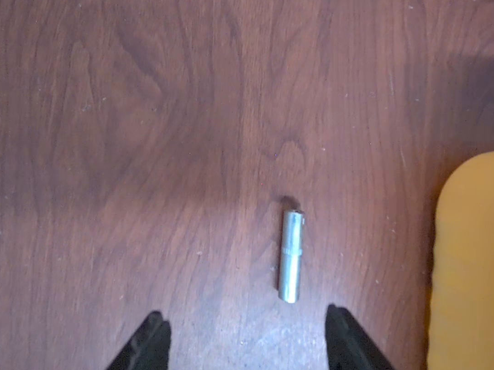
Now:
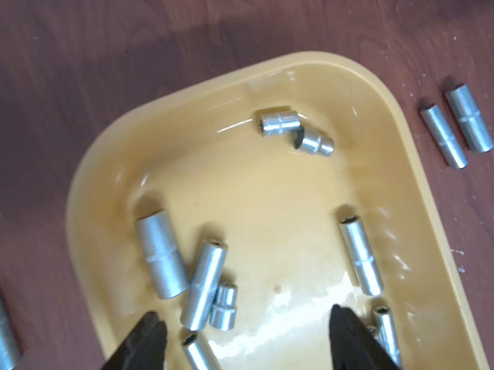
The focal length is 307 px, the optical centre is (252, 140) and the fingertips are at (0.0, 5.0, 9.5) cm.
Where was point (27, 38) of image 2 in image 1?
[404, 5]
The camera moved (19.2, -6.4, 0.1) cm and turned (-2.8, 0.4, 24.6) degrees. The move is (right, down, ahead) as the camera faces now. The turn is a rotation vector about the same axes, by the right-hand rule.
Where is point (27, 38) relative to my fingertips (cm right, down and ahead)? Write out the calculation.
Match in image 1: (404, 5)
Lens distortion: small
Without the rotation = (404, 5) rotated by (2.8, -0.4, -24.6) degrees = (331, -65)
Disparity in x = 331 - 27 = 304 px
Pixels from centre = 331 - 252 = 79 px
Depth = (focal length * move right - pixels from centre * move ahead) / disparity = (307 * 19.2 - 79 * 0.1) / 304 = (5894.4 - 7.9) / 304 = 5886.5 / 304 = 19.4 cm
Right of the camera: about -14.3 cm
Down from the camera: about -6.0 cm
Offset = (right, down, depth) - fingertips = (-14.3, -6.0, 19.4) - (0.0, 5.0, 9.5) = (-14.3, -11.0, 9.9) cm
Between the fingers? no
